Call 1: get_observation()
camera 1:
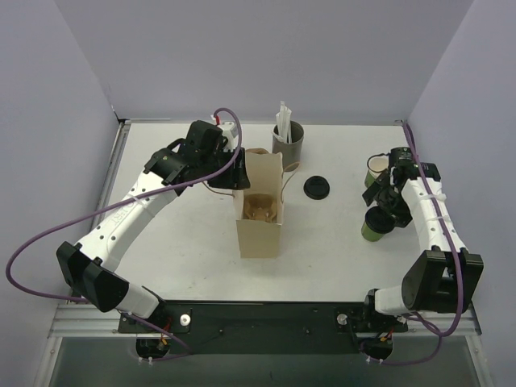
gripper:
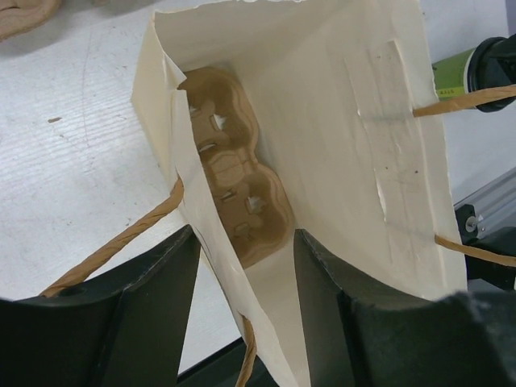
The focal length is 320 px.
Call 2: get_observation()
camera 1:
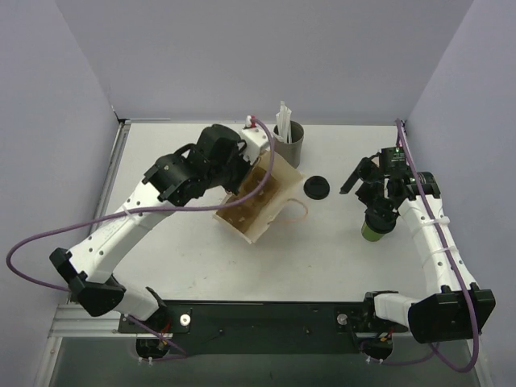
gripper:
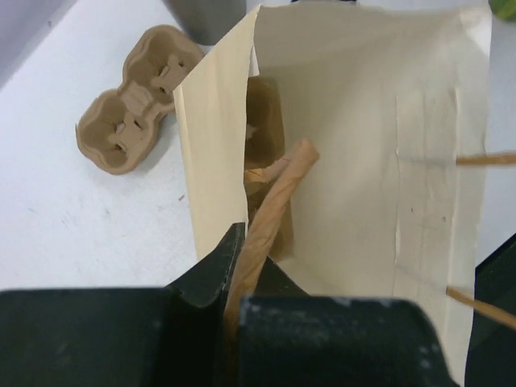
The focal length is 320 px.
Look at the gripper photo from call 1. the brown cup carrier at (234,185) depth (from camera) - 0.36 m
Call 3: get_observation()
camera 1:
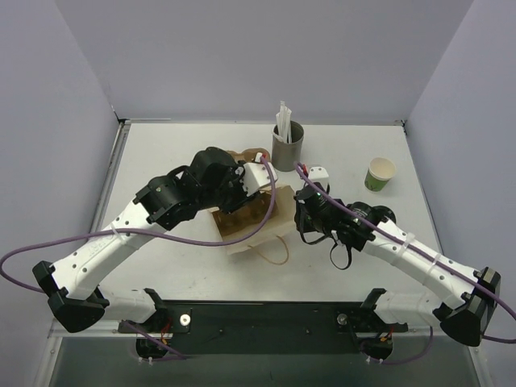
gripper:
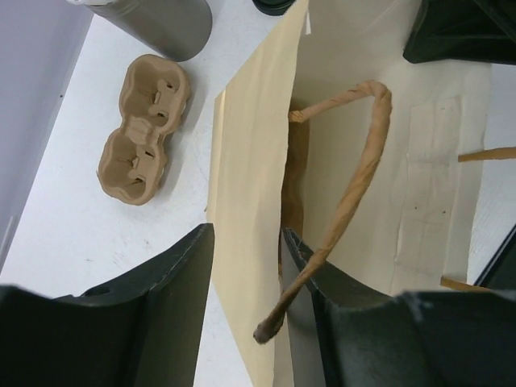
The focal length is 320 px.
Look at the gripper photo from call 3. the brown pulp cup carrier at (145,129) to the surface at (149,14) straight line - 0.15 m
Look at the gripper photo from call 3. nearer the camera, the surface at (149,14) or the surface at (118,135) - the surface at (149,14)
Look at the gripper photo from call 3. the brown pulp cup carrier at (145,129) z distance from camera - 0.45 m
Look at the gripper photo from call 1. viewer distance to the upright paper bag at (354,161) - 0.22 m
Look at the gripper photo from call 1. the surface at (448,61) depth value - 0.43 m
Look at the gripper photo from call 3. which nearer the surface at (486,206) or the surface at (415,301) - the surface at (415,301)
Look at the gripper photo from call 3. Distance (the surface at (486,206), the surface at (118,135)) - 0.49 m
